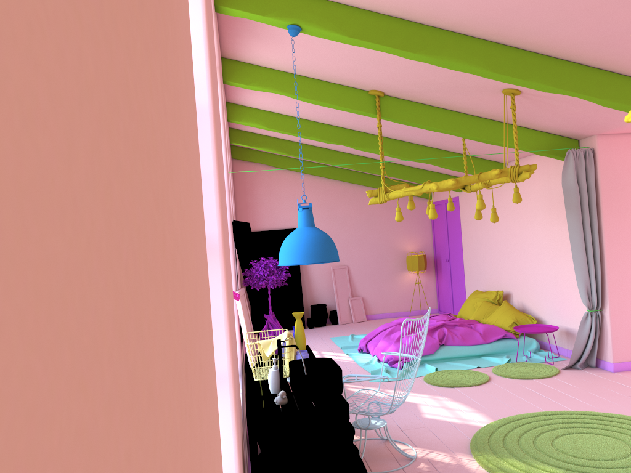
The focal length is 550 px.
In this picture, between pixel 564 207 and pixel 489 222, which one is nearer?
pixel 564 207

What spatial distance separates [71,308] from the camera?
232 mm

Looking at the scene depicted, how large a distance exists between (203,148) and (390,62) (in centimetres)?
379

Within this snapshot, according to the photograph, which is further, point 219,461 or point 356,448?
point 356,448

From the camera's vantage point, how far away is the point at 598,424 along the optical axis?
4.92m

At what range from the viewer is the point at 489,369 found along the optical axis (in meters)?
7.32

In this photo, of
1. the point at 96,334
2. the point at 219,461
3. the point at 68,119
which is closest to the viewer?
the point at 68,119

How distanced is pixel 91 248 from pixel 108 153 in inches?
3.0

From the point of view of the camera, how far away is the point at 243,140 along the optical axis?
33.7 ft

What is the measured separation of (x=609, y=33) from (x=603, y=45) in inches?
8.7

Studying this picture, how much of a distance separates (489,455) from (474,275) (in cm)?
650

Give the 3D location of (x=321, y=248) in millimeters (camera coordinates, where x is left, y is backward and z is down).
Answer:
(-47, -4383, 46)

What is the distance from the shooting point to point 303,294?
1228cm

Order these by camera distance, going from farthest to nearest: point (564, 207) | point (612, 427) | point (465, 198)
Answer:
point (465, 198) > point (564, 207) > point (612, 427)

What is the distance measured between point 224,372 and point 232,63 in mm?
4908

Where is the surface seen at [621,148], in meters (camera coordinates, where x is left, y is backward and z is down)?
(-3.78, -6.76, -1.17)

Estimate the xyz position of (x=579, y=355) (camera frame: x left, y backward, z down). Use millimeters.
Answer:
(-3358, -6951, 1436)

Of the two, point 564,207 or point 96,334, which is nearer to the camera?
point 96,334

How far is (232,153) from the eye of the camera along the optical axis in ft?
39.2

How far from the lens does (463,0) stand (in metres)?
4.17

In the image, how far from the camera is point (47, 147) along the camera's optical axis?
22 centimetres

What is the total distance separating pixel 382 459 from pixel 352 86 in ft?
13.9

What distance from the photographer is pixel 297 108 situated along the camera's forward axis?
317 inches
